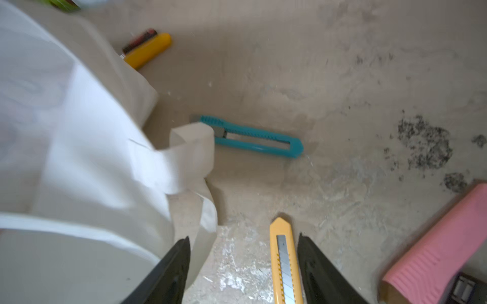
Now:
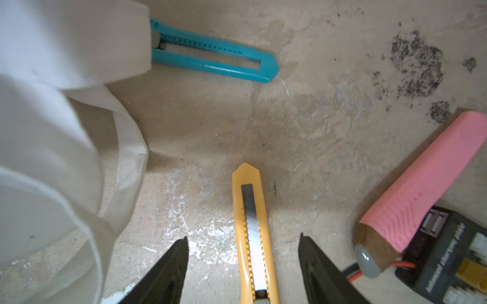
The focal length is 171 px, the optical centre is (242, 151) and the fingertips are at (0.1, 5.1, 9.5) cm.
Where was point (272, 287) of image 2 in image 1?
out of view
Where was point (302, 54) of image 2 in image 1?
[322, 136]
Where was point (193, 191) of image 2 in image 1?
[240, 236]
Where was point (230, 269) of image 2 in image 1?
out of view
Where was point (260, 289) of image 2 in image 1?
out of view
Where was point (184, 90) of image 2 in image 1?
[236, 162]
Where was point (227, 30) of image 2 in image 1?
[266, 122]
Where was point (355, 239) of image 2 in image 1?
[378, 295]
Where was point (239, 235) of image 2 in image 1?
[275, 276]
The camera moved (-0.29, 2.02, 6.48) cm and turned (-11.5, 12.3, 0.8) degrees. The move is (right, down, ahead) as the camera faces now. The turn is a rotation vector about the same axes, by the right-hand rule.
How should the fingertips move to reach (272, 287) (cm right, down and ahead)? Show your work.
Same point in image 1: out of view, so can't triangulate
Depth ≈ 13.4 cm
Right of the camera ≈ 2.3 cm
Down from the camera ≈ 9.9 cm
From the fingertips = (right, down, depth) − fingertips = (2.3, 9.9, 13.4) − (0.1, 5.1, 9.5) = (2.2, 4.8, 3.9) cm
Would the fingertips close on that exact spot? no
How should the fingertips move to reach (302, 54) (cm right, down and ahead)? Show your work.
Same point in image 1: (322, 136)
Lens distortion: small, but non-square pixels can throw off triangulation
Depth ≈ 15.5 cm
Right of the camera ≈ 5.5 cm
Down from the camera ≈ -8.2 cm
From the fingertips = (right, down, depth) − fingertips = (5.5, -8.2, 15.5) − (0.1, 5.1, 9.5) = (5.4, -13.3, 6.0) cm
Would the fingertips close on that exact spot? no
